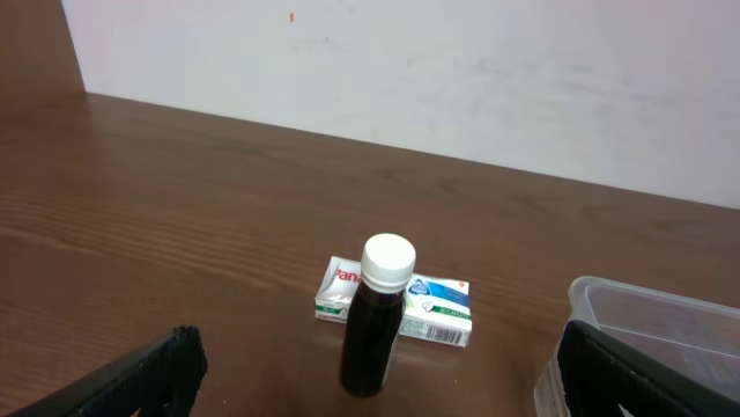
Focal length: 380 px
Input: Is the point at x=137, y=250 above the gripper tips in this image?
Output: Yes.
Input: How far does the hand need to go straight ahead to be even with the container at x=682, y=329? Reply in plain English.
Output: It's 11.5cm.
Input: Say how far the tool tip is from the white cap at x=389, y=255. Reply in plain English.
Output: Something like 11.4cm.
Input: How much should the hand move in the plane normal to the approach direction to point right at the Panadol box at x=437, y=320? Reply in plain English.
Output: Move the gripper 5.0cm right and 12.5cm down.
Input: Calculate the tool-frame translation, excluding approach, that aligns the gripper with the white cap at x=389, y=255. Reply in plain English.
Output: Move 1.0cm right and 4.2cm down.
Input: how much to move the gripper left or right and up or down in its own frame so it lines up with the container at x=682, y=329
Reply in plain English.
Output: Move 20.5cm right and 10.6cm down.
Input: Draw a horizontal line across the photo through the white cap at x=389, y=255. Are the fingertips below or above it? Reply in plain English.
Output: In the photo, the fingertips are below the white cap at x=389, y=255.
